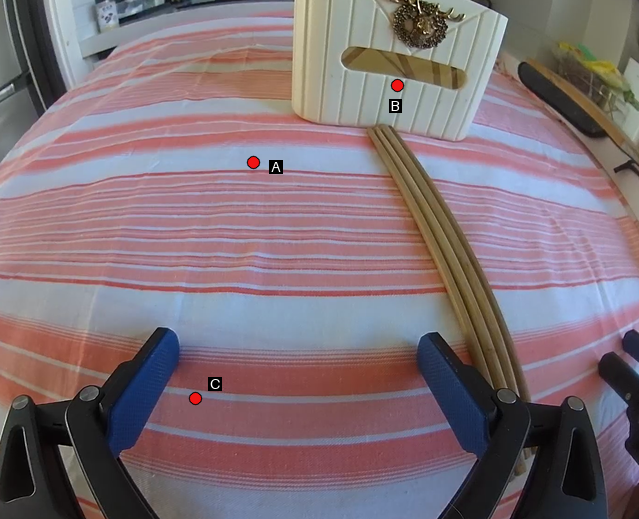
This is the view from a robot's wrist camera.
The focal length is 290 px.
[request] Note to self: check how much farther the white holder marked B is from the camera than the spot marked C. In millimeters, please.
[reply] 80 millimetres
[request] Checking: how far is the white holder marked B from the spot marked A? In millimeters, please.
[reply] 118 millimetres
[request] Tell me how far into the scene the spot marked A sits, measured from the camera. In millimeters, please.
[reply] 168 millimetres
